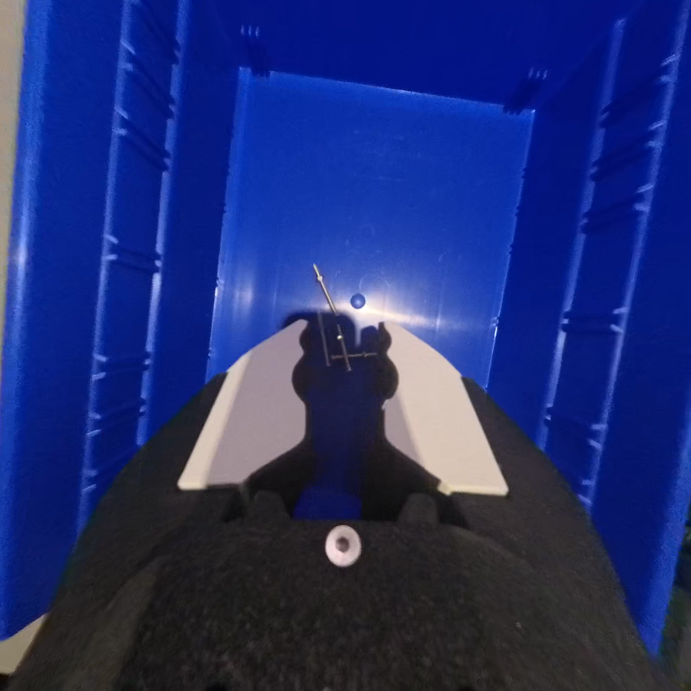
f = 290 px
1. Say which is more distant from the camera: point (209, 126) or point (187, 632).
Point (209, 126)
2. Is it point (260, 633) or point (332, 169) that's farther from the camera?
Point (332, 169)
3. Point (420, 418): less than 13 centimetres from camera?
Yes
4. Would you say point (356, 215) sits under 40 centimetres away from the camera?
Yes
5. Please verify whether the lens is less than 30 centimetres from point (238, 135).
Yes
